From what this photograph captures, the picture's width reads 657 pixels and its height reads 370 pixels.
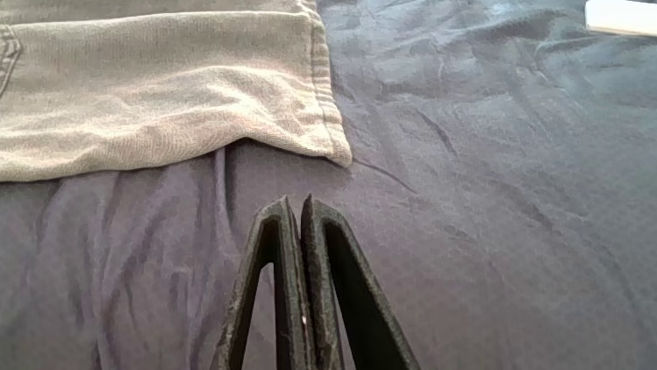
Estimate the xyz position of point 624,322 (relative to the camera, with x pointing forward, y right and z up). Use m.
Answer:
(0.349, 0.171, -0.081)

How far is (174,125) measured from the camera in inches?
15.18

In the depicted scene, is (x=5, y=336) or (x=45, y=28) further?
(x=45, y=28)

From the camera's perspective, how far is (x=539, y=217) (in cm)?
39.0

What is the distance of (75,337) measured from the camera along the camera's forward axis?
30.8 centimetres

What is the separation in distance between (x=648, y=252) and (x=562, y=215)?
0.054 m

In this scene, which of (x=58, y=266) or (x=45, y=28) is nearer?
(x=58, y=266)

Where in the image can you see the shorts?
(34, 68)

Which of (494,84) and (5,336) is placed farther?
(494,84)

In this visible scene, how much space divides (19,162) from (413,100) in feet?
0.953

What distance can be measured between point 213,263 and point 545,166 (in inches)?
9.38

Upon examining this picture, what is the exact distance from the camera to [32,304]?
316 millimetres

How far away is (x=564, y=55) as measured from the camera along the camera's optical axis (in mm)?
512

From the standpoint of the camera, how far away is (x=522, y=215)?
15.36 inches

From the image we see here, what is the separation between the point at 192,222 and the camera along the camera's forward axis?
14.09 inches

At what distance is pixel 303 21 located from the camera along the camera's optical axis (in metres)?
0.508

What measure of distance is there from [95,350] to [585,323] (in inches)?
11.27

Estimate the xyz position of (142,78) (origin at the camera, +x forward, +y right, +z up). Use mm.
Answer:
(455, -153, 87)
